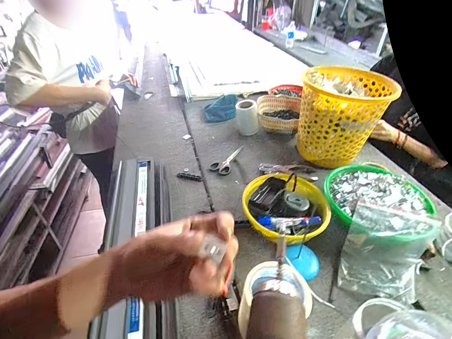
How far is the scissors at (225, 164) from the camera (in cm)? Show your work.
Edges: (208, 168), (242, 148)
Real size across the view ≈ 12.7 cm
Apparent size = √((242 − 208)² + (168 − 148)²) = 39 px
Focal length ≈ 250 px
Distance = focal length × real size ÷ apparent size = 250 × 12.7 ÷ 39 = 81.4 cm
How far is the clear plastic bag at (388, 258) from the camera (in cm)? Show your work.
Edges: (395, 209), (374, 296)
Real size across the view ≈ 17.8 cm
Apparent size = √((395 − 374)² + (296 − 209)²) = 89 px
Distance = focal length × real size ÷ apparent size = 250 × 17.8 ÷ 89 = 50.0 cm
